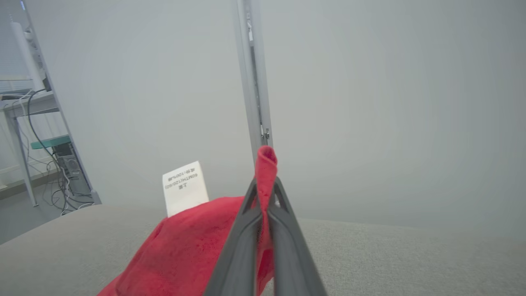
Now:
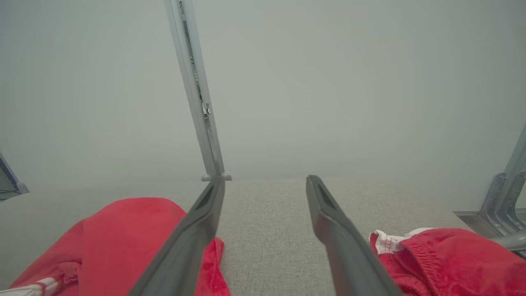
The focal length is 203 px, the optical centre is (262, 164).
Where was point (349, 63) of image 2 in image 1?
[442, 84]
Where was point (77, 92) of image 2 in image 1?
[149, 112]
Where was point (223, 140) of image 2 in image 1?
[279, 165]
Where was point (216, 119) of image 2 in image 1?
[274, 143]
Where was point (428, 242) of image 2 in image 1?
out of view
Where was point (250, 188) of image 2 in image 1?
[316, 233]
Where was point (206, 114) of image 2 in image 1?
[264, 137]
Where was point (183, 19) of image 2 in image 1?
[250, 43]
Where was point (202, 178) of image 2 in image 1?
hidden
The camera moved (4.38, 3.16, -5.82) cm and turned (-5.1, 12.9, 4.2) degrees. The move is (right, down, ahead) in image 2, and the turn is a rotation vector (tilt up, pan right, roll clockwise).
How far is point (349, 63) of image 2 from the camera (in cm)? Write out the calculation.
Same point in image 1: (442, 84)
Lens distortion: too large to triangulate
Depth ≈ 57.0 cm
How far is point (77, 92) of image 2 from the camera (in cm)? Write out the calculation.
Same point in image 1: (149, 112)
Lens distortion: too large to triangulate
Depth ≈ 69.3 cm
